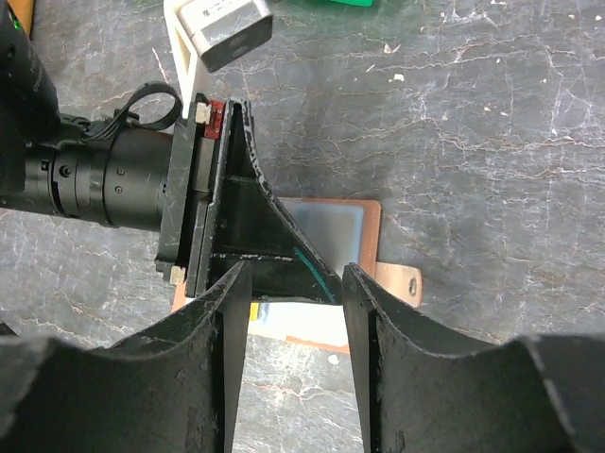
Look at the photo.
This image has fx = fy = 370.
How far are pixel (395, 94) and pixel (434, 28) from each other (cm)? Just the number.
=> 5.3
whats closer to the camera pixel (283, 284) or pixel (434, 28)
=> pixel (283, 284)
Less than 20 cm between the lens and pixel (395, 94)? Answer yes or no.
=> No.
Tell me how far into the scene pixel (279, 208) sits, measured from the camera. (in cm) Just the number.
=> 19.2
